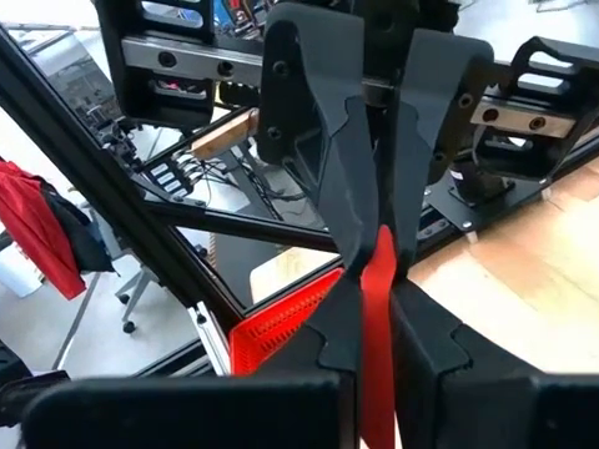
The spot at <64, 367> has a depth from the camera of 98.8 inches.
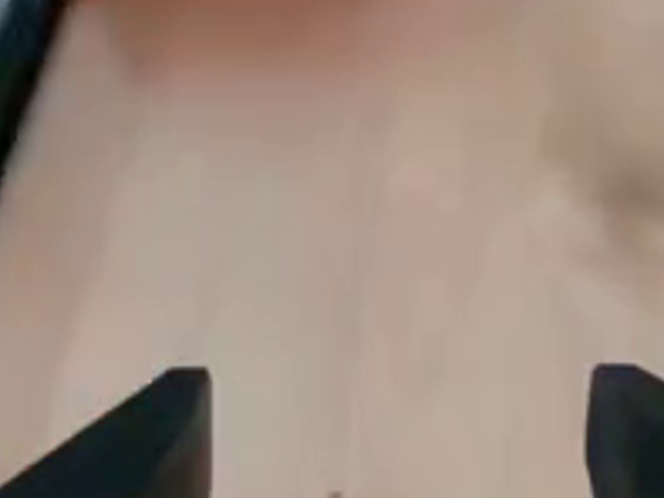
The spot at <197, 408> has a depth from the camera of 3.7 inches.
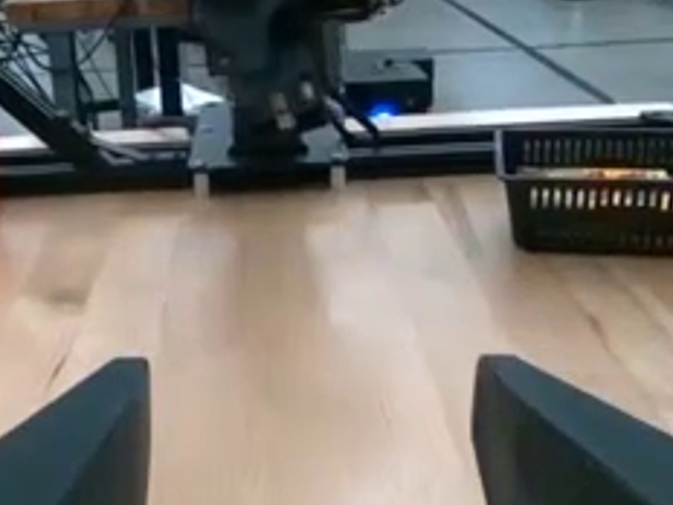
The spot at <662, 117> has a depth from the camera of 31.4 inches.
